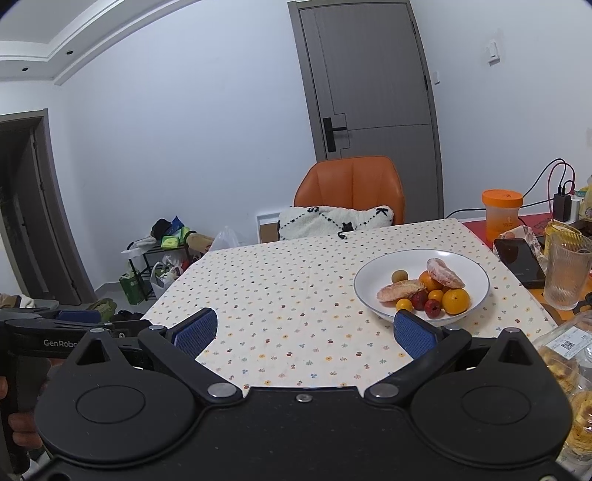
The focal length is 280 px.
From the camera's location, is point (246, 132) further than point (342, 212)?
Yes

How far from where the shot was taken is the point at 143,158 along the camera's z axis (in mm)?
1899

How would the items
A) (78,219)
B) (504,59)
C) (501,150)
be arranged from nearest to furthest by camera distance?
(504,59)
(501,150)
(78,219)

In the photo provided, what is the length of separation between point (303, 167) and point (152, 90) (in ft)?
4.565

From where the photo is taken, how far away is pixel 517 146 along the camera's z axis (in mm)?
857

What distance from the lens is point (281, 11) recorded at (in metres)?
1.452

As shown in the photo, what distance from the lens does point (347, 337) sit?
0.354 m

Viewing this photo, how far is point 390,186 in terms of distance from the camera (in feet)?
3.356

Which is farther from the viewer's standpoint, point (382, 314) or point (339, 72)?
point (339, 72)

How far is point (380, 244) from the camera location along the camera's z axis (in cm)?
62.6

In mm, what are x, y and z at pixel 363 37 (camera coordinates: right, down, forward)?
(408, -1439, 1491)

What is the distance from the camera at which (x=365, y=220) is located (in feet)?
3.366

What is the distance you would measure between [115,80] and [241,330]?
2.502m

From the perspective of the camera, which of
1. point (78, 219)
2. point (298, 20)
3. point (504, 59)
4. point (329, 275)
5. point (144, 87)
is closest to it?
point (329, 275)

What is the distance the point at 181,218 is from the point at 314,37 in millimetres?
1707

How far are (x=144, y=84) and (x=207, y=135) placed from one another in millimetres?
766

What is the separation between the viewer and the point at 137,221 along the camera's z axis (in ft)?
6.880

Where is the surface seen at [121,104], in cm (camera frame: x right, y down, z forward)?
(-154.9, -118.5, 172.9)

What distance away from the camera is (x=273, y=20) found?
4.874ft

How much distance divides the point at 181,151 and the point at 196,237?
679mm

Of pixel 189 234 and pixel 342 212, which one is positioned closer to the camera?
pixel 342 212

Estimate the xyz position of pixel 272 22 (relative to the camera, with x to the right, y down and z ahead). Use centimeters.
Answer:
(-22.5, -158.1, 149.3)

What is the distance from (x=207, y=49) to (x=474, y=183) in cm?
202.8
